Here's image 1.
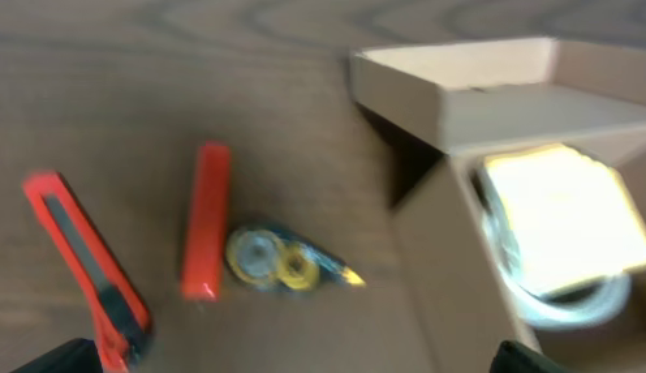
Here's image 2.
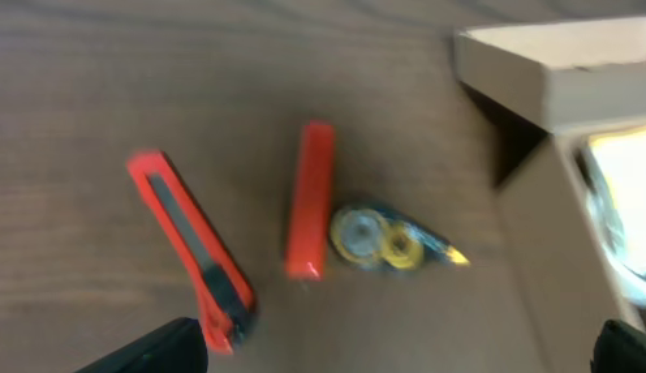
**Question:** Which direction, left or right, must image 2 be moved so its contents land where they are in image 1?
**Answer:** left

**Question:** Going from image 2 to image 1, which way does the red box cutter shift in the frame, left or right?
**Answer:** left

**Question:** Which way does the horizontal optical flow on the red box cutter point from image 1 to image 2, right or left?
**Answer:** right

